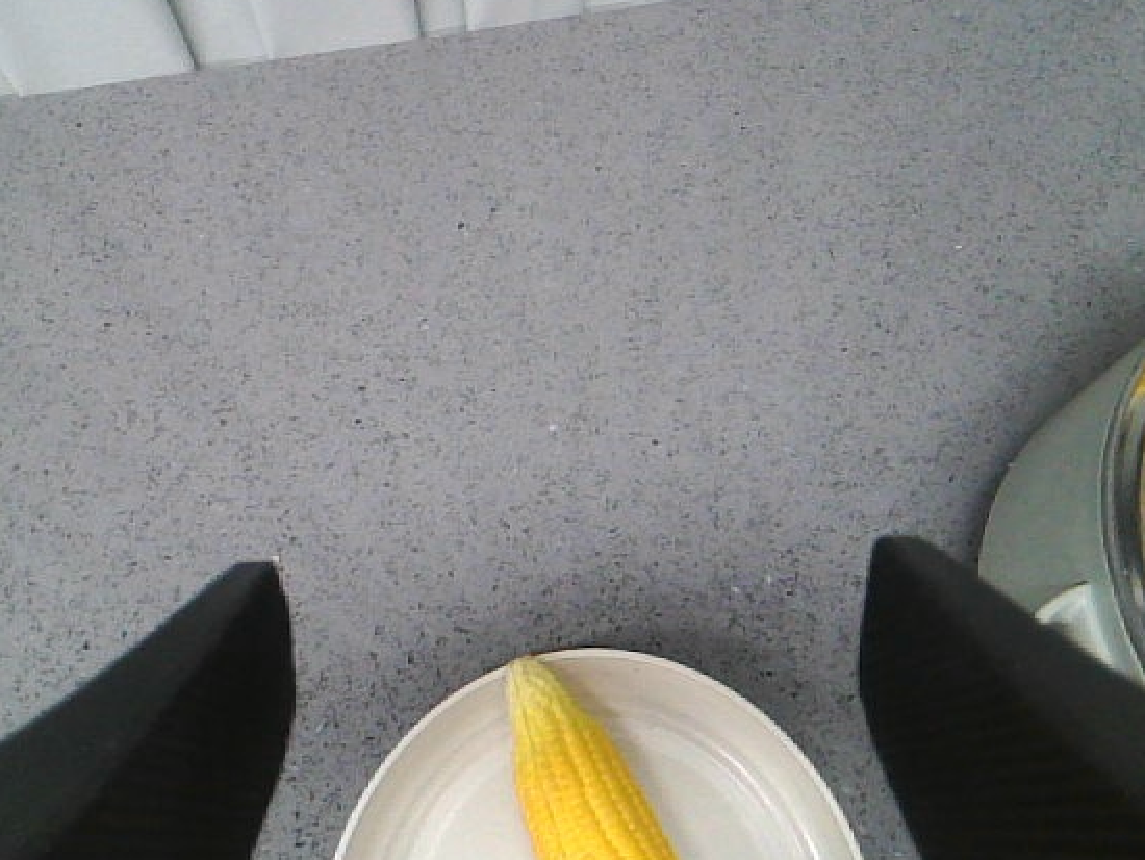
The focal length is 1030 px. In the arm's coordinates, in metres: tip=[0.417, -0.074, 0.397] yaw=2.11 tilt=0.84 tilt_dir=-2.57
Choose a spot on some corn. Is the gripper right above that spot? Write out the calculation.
Corn: at (602, 848)
Going straight down, the gripper lands at: (578, 787)
Error right in the image ≈ 0.009 m
Error up in the image ≈ -0.020 m
Image right, in the arm's axes = (cos(yaw), sin(yaw)) = (cos(2.11), sin(2.11)) = (-0.513, 0.858)
Image up, in the arm's axes = (-sin(yaw), cos(yaw)) = (-0.858, -0.513)
Move = error right · image right + error up · image up = 0.009 · (-0.513, 0.858) + (-0.020) · (-0.858, -0.513) = (0.013, 0.018) m
Target = tip + move = (0.417, -0.074) + (0.013, 0.018) = (0.430, -0.056) m
Length of the move = √(0.013² + 0.018²) = 0.022 m
Lined up (within 0.02 m)? 0.022 ≥ 0.02, so no
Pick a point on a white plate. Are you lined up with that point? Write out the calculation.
White plate: at (754, 823)
Going straight down, the gripper lands at: (578, 787)
Error right in the image ≈ 0.068 m
Error up in the image ≈ -0.009 m
Image right, in the arm's axes = (cos(yaw), sin(yaw)) = (cos(2.11), sin(2.11)) = (-0.513, 0.858)
Image up, in the arm's axes = (-sin(yaw), cos(yaw)) = (-0.858, -0.513)
Move = error right · image right + error up · image up = 0.068 · (-0.513, 0.858) + (-0.009) · (-0.858, -0.513) = (-0.027, 0.063) m
Target = tip + move = (0.417, -0.074) + (-0.027, 0.063) = (0.390, -0.011) m
Length of the move = √((-0.027)² + 0.063²) = 0.069 m
Lined up (within 0.02 m)? 0.069 ≥ 0.02, so no
